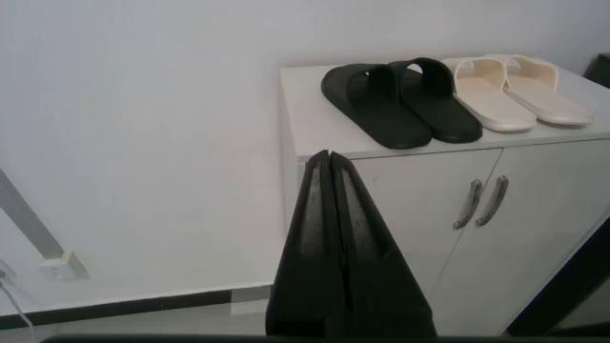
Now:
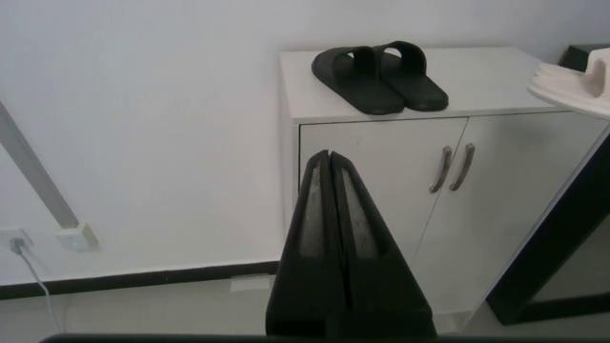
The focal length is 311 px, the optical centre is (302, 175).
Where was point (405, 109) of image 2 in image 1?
[432, 140]
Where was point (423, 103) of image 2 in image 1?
[453, 134]
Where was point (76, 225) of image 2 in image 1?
[61, 254]
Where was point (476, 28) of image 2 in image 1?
[497, 37]
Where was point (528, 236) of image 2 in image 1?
[558, 267]
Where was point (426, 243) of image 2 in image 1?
[446, 277]
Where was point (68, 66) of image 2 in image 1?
[44, 86]
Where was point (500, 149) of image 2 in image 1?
[536, 180]
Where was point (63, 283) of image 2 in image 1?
[49, 313]
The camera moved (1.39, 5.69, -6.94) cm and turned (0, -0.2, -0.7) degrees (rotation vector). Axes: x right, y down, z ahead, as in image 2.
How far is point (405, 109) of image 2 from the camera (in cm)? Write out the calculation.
Match in image 1: (432, 140)
Lens distortion: small
Corrected for the turn = (432, 140) rotated by (0, 0.2, 0.7) degrees = (434, 142)
Shift in y = 142 - 109 = 33 px
Pixels from centre = 142 - 175 = -33 px
Depth = (focal length * move down - pixels from centre * move ahead) / shift = (311 * 5.69 - (-33) * (-6.94)) / 33 = (1769.59 - 229.02) / 33 = 1540.57 / 33 = 46.7 cm
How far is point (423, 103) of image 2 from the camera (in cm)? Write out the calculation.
Match in image 1: (453, 134)
Lens distortion: small
Corrected for the turn = (453, 134) rotated by (0, 0.2, 0.7) degrees = (455, 136)
Shift in y = 136 - 103 = 33 px
Pixels from centre = 136 - 175 = -39 px
Depth = (focal length * move down - pixels from centre * move ahead) / shift = (311 * 5.69 - (-39) * (-6.94)) / 33 = (1769.59 - 270.66) / 33 = 1498.93 / 33 = 45.4 cm
